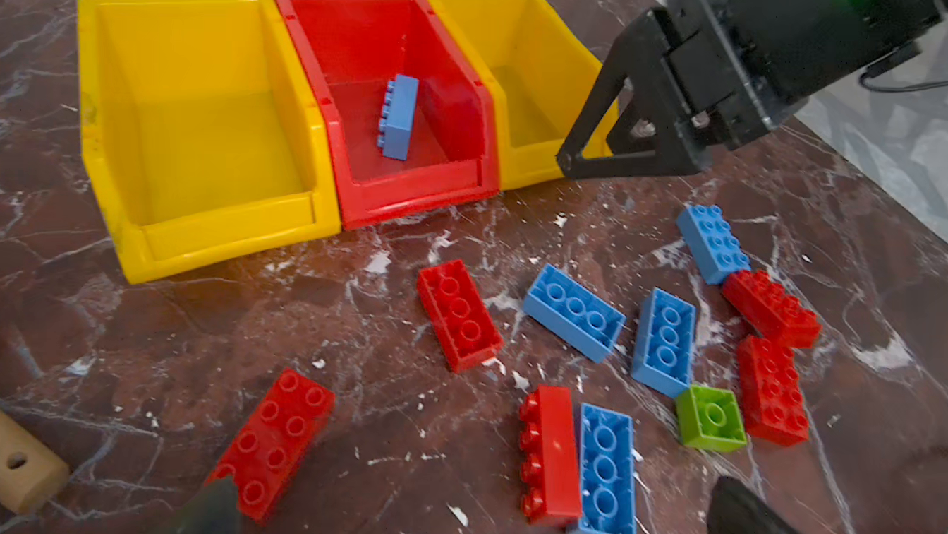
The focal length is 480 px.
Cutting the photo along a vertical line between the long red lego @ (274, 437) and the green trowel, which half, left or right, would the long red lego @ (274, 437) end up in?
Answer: right
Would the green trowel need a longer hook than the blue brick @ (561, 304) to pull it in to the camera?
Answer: no
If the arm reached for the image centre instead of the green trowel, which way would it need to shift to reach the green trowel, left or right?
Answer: left
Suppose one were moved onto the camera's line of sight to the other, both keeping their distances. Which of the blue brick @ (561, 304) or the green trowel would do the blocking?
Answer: the green trowel
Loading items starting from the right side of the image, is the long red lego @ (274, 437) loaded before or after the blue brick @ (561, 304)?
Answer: after
